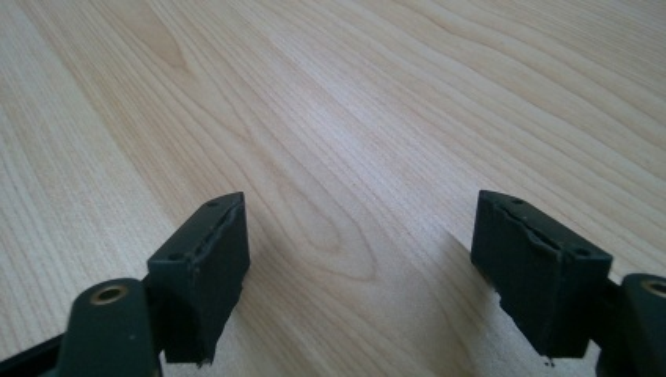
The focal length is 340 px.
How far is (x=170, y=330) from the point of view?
6.3cm

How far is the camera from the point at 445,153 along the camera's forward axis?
0.414 feet

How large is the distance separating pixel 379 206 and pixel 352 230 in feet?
0.041

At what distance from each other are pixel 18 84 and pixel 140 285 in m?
0.141

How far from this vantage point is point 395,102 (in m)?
0.138

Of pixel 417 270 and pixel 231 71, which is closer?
pixel 417 270

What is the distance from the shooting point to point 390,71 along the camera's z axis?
0.147 metres

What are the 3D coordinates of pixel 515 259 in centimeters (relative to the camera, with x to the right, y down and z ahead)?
(3.9, 1.5, 7.1)

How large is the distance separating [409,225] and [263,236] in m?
0.047

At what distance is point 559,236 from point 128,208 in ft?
0.403

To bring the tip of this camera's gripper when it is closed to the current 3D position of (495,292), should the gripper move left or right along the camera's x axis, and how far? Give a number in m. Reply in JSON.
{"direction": "right", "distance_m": 0.040}

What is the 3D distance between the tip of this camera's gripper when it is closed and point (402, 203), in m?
0.015

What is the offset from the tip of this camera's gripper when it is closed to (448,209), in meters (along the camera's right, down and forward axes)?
(0.030, 0.001, 0.002)

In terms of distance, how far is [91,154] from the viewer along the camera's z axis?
0.411 feet

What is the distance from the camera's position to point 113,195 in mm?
117

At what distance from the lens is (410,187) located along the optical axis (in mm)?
119

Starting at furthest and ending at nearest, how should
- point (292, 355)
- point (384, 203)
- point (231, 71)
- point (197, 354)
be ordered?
1. point (231, 71)
2. point (384, 203)
3. point (292, 355)
4. point (197, 354)

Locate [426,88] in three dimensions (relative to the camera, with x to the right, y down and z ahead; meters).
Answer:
(0.039, -0.041, 0.142)

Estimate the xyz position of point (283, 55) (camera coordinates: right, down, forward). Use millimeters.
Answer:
(-22, -59, 152)

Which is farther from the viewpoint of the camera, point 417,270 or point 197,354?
point 417,270

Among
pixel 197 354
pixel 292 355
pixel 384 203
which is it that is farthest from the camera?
pixel 384 203

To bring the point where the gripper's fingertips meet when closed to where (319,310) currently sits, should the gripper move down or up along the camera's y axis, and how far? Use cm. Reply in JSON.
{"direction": "down", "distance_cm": 2.9}

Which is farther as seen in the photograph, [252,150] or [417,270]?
[252,150]

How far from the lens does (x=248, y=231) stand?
0.363ft

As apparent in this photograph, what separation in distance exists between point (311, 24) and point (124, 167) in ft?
0.342

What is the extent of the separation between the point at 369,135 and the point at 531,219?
0.231ft

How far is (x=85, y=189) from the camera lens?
0.118 m
